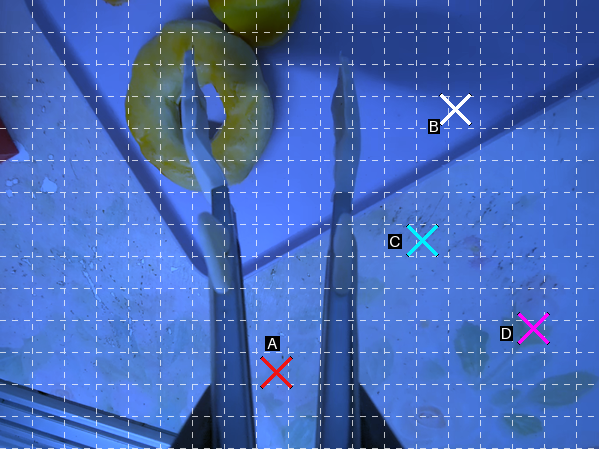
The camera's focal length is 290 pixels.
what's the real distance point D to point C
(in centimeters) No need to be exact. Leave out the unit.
12

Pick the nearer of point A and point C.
point C

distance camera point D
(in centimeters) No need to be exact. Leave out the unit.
26

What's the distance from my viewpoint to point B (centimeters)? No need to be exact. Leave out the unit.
22

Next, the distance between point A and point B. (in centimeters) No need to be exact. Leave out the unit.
25

